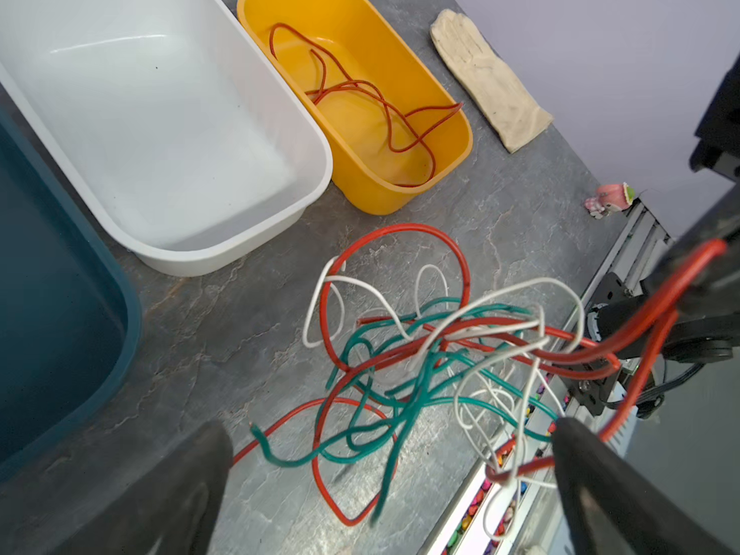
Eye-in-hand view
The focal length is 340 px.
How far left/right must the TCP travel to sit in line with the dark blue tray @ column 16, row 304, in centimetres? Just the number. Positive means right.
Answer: -22.7
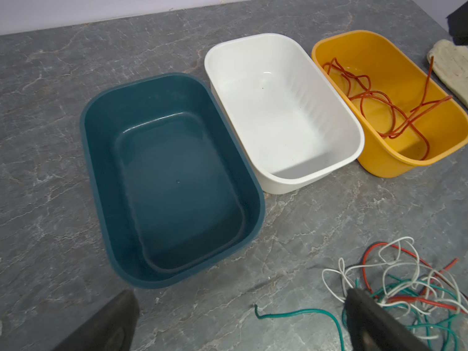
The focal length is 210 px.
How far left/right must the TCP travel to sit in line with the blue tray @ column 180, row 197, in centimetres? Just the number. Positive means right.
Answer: -7.4
